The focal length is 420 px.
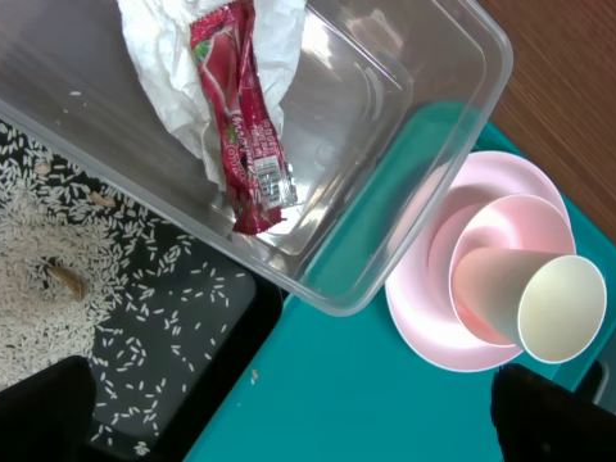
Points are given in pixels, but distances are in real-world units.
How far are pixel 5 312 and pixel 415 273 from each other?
0.978 feet

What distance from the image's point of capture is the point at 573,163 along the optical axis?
0.398 meters

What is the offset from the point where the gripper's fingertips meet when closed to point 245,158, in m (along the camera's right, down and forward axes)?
(-0.034, -0.078, 0.158)

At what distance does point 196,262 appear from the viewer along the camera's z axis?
0.974ft

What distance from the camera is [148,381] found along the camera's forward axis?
297mm

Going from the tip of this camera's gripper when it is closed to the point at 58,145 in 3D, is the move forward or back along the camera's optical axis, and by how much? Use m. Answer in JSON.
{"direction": "forward", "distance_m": 0.091}

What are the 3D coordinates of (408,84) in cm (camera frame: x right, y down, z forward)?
(7.7, -11.2, 32.0)

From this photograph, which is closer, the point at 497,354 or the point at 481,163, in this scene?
the point at 481,163

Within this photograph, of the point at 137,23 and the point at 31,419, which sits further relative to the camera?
the point at 137,23

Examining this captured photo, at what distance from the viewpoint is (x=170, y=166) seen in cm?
28.2

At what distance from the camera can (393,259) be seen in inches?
8.92

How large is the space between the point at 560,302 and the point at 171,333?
27.9 cm

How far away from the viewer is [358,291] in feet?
0.747

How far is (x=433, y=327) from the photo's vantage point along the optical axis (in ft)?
1.186

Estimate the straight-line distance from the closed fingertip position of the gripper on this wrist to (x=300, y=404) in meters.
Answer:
0.264

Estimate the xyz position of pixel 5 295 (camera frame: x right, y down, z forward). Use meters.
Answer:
(-0.195, 0.042, 0.260)

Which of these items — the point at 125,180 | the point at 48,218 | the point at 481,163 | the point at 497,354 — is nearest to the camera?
the point at 125,180

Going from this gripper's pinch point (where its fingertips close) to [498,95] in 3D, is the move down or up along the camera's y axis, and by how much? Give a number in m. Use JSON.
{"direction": "up", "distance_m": 0.110}

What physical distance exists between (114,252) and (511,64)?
271 millimetres

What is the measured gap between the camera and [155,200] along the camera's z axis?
198 millimetres

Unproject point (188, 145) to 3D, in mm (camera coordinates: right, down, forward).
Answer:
(-77, -55, 266)

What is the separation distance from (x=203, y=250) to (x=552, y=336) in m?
0.253

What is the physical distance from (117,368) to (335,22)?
293mm

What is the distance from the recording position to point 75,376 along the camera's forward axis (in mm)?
86

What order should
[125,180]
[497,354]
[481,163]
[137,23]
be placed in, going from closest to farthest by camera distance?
[125,180] → [137,23] → [481,163] → [497,354]

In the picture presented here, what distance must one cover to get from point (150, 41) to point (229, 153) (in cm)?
7.9

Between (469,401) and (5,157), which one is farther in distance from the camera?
(469,401)
